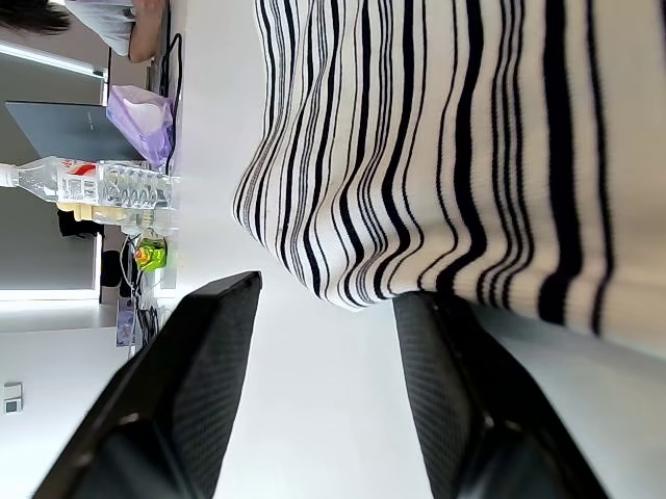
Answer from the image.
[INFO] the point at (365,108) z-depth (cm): 11.1
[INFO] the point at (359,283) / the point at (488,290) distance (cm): 4.0
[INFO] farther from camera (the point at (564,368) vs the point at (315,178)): point at (315,178)
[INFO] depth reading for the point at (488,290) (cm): 7.1
